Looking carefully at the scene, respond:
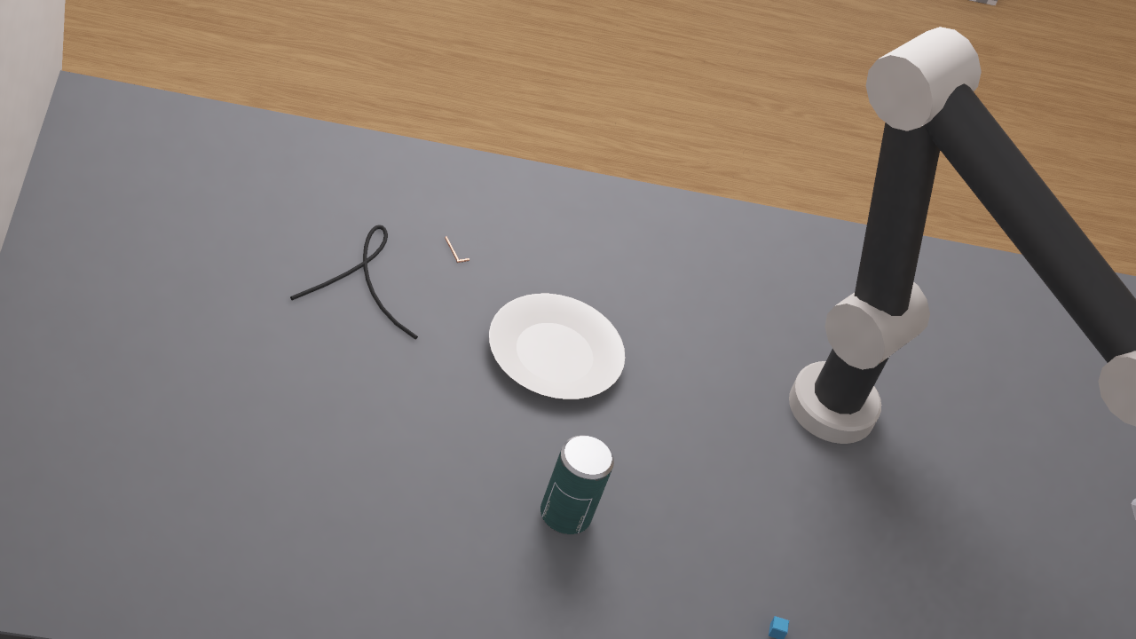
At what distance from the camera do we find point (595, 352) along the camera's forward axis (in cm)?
255.1

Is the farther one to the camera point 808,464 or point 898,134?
point 808,464

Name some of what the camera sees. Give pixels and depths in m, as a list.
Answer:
- cube (778, 627): 2.297 m
- plate (556, 346): 2.544 m

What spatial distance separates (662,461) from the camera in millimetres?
2456

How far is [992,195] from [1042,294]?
0.67 meters

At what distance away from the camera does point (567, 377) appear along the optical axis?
251.1 cm

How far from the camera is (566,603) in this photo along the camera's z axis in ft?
7.46

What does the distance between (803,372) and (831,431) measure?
96mm

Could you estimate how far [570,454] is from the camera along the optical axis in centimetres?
226.8

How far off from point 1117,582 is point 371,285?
1.06m

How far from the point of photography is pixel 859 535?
2.45m

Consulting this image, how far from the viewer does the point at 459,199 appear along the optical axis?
2698 mm

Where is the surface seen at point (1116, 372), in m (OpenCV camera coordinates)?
(0.646, 0.062, 2.236)

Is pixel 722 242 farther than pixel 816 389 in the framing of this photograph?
Yes

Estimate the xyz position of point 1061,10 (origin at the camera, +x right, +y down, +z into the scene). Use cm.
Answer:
(126.4, -79.2, 485.4)

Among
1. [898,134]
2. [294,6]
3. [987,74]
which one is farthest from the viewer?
[987,74]

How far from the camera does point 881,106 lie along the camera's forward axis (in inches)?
87.93

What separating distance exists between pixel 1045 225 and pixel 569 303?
0.67 m
